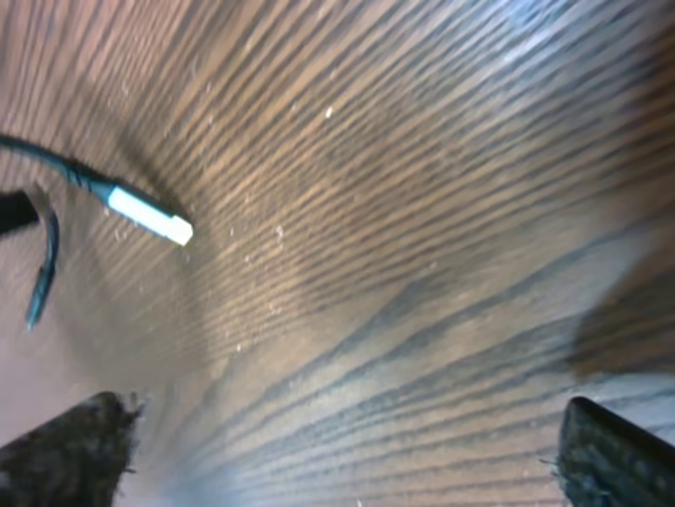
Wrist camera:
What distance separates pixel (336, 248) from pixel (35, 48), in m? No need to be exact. 0.14 m.
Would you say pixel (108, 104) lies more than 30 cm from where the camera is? No.
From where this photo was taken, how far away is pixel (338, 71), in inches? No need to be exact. 4 in.
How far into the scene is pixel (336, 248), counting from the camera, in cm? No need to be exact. 13 cm.
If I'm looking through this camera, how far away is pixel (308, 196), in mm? 125 mm.
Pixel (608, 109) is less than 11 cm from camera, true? Yes.
